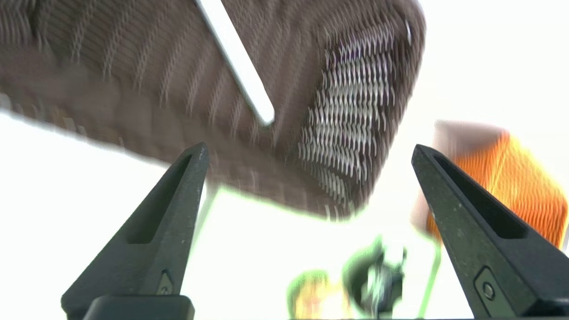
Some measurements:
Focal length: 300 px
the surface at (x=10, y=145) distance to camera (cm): 21
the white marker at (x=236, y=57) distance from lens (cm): 27
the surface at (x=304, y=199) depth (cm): 22
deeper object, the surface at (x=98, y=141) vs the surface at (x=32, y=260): surface at (x=32, y=260)
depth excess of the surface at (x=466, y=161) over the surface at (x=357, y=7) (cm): 15
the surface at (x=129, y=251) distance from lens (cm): 7
